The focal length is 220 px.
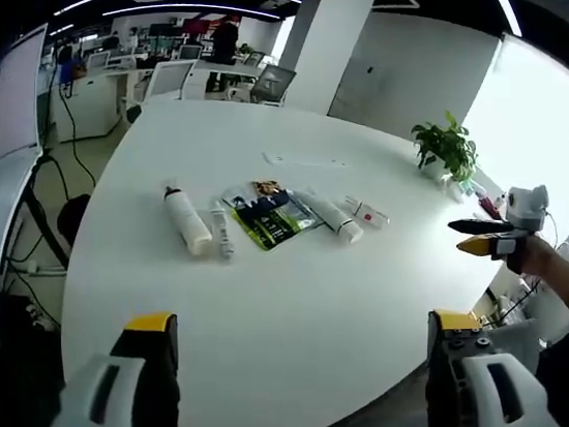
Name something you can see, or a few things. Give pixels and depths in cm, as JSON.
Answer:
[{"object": "dark sachet", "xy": [271, 214], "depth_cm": 42.8}, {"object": "potted plant", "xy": [446, 149], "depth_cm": 80.1}]

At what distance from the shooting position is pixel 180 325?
9.21 inches

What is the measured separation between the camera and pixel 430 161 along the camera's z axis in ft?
2.896

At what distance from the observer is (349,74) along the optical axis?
125.48 inches

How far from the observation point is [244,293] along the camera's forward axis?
0.972 feet

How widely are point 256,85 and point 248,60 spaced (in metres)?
1.809

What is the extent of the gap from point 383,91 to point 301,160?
117.50 inches

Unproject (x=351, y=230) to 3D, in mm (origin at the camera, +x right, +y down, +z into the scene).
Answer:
(132, 33, 418)

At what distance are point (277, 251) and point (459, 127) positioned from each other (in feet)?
3.789

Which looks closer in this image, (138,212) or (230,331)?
(230,331)

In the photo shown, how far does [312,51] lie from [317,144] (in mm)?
2355

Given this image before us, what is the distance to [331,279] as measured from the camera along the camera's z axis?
1.147ft

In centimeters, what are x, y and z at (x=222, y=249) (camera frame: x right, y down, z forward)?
(-9.4, 5.4, 32.0)

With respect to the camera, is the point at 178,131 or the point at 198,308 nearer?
the point at 198,308

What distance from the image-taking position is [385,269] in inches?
15.52

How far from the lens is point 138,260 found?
280 mm

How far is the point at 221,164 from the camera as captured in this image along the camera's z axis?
52.4 cm

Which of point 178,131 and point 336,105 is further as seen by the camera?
point 336,105
